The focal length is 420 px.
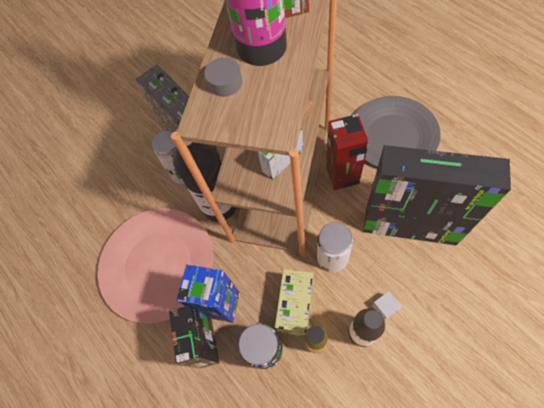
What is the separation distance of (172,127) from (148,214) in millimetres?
217

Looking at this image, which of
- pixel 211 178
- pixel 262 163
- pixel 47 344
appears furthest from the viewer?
pixel 47 344

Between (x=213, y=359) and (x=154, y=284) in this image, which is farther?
(x=154, y=284)

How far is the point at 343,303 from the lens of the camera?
2.954 ft

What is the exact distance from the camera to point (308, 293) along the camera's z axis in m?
0.843

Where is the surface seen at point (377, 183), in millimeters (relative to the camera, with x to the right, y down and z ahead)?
(186, -37, 737)

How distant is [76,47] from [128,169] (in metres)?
0.495

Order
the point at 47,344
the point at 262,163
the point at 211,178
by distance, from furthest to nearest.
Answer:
the point at 47,344 > the point at 211,178 > the point at 262,163

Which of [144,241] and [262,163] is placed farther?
[144,241]

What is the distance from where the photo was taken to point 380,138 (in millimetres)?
1054

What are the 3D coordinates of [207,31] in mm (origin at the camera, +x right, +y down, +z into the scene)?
(-193, -518, 1263)

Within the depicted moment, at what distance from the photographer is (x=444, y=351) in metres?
0.844

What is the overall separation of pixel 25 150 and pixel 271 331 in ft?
2.814

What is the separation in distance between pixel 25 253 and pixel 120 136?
1.234ft

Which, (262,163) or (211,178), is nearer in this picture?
(262,163)

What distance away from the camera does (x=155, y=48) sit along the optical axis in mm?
1256

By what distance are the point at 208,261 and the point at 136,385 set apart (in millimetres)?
294

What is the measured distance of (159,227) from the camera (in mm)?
1006

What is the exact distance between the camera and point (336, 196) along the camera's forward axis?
1004mm

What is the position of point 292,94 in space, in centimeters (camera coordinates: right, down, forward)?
(2.9, -15.3, 58.9)

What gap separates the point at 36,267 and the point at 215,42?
716 millimetres

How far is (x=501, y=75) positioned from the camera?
1102 mm

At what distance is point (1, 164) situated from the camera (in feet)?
3.721
